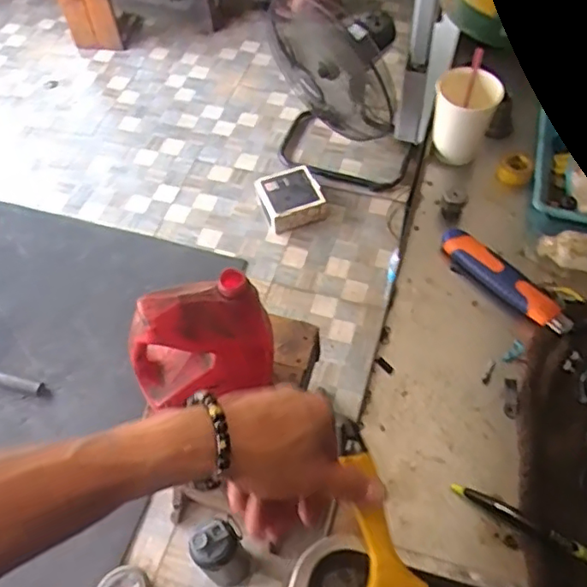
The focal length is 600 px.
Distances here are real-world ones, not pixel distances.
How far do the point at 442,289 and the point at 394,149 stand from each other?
142.2 centimetres

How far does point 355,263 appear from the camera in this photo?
176.4cm

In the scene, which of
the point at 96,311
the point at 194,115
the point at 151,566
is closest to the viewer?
the point at 151,566

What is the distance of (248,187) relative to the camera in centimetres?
197.2

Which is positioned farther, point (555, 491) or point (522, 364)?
point (522, 364)

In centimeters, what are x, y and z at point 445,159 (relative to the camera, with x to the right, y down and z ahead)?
(18.3, -16.1, 71.6)

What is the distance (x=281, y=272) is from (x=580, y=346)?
1258 millimetres

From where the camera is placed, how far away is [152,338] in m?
0.83

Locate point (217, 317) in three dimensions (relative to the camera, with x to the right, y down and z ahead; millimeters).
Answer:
(-107, 35, 843)

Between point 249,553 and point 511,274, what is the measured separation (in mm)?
961

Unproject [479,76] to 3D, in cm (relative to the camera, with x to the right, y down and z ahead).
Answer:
(21.1, -24.6, 67.6)

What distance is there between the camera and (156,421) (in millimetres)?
359

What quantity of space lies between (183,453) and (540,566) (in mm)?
314

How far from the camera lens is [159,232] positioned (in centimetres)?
190.1

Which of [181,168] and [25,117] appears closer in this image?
[181,168]

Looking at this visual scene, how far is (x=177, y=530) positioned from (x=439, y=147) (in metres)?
1.07

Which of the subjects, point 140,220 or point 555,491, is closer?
point 555,491

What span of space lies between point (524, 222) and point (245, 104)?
1.79 meters

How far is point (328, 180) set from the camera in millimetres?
1953

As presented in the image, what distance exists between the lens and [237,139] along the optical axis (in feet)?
6.75

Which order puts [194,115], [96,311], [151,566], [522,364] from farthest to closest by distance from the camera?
[194,115] > [96,311] > [151,566] > [522,364]

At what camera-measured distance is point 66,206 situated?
81.43 inches

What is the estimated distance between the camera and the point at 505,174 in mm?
710
